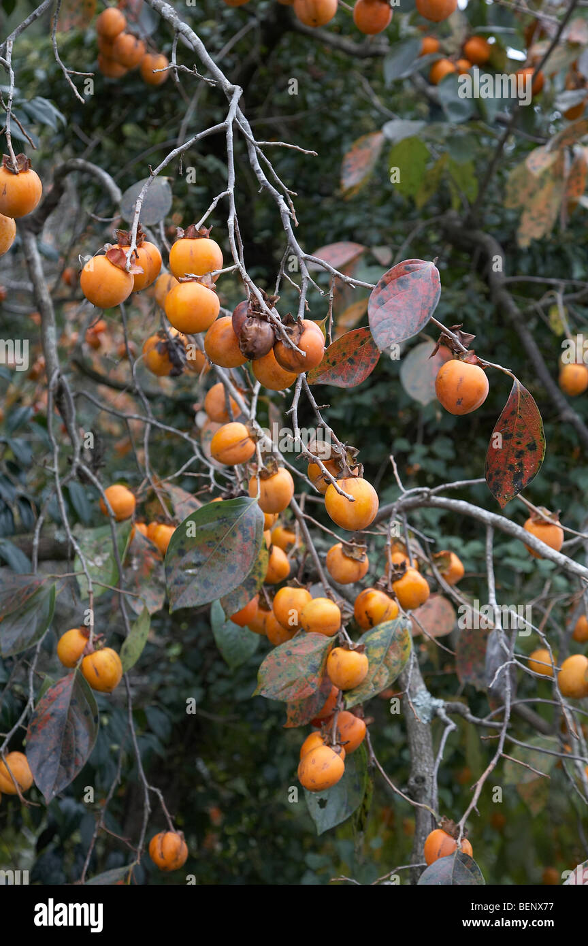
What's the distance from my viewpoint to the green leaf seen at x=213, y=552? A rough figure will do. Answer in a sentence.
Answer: The camera sees the green leaf seen at x=213, y=552 at a depth of 1046 mm.
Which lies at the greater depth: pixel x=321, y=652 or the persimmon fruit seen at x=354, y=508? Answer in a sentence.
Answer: In this photo, of pixel x=321, y=652 and the persimmon fruit seen at x=354, y=508, the more distant one is pixel x=321, y=652.
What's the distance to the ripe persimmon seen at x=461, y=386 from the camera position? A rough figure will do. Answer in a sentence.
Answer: The range from the camera to the ripe persimmon seen at x=461, y=386 is 960 mm.
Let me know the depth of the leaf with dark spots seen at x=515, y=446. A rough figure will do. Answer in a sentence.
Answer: From the viewpoint of this photo, the leaf with dark spots seen at x=515, y=446 is 1022 mm away.
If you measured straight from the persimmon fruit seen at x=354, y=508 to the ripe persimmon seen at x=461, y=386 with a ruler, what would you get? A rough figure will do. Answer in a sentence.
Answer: The persimmon fruit seen at x=354, y=508 and the ripe persimmon seen at x=461, y=386 are 137 mm apart.
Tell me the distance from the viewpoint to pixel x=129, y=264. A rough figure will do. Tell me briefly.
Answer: The camera's distance to pixel x=129, y=264 comes out to 943 mm.
